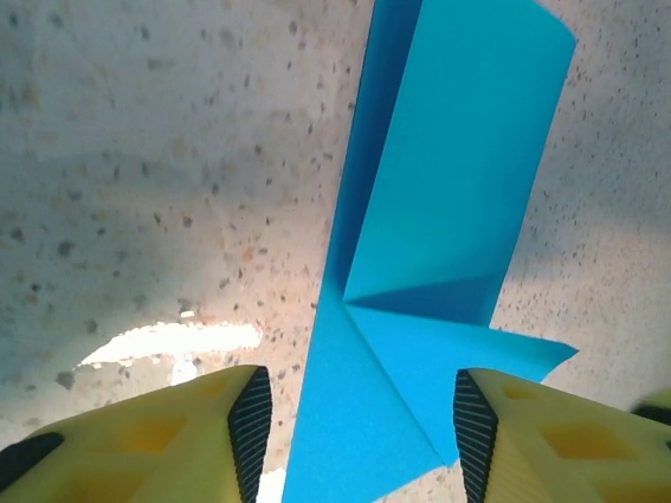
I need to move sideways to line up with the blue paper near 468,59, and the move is 3.4 centimetres right.
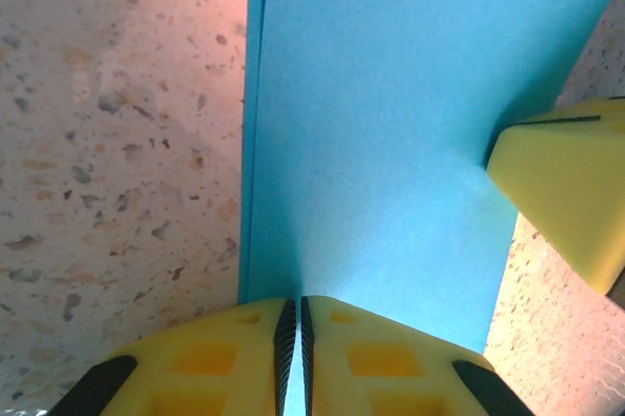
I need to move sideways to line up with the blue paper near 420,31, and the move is 2.6 centimetres right.
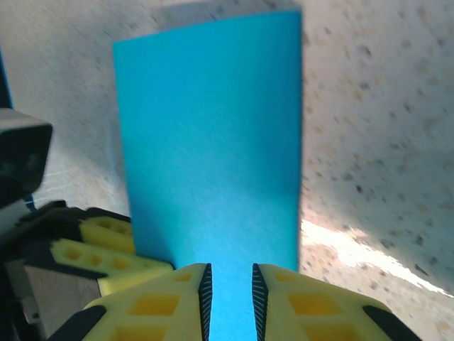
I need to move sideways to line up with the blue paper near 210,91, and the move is 0.9 centimetres left.
